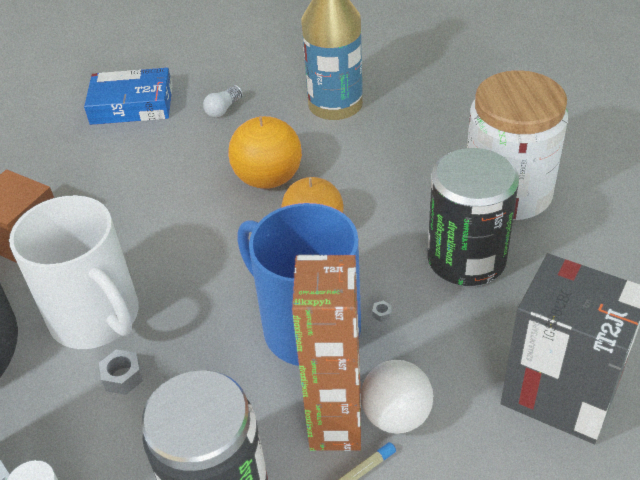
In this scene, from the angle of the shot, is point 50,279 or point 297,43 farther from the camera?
point 297,43

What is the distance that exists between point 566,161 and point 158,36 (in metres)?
0.552

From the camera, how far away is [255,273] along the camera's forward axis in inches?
26.32

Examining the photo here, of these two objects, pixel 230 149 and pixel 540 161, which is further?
pixel 230 149

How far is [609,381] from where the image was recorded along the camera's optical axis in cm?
59.3

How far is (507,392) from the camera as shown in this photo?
0.664m

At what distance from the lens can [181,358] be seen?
0.731 m

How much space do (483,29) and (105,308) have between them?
61.9 centimetres

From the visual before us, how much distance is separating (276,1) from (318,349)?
27.88 inches

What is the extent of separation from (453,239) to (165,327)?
0.885 feet

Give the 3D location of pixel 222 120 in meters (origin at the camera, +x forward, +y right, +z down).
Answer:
(0.966, -0.113, -0.138)

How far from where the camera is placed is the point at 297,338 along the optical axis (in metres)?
0.557

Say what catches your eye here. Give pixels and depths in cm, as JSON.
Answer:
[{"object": "mug", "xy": [79, 279], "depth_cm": 68.4}]

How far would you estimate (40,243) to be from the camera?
738mm

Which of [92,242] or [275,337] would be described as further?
[92,242]

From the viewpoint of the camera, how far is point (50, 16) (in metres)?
1.152

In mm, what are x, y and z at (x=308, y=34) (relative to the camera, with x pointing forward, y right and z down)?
(888, -12, -218)

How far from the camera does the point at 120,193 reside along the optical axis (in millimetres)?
887
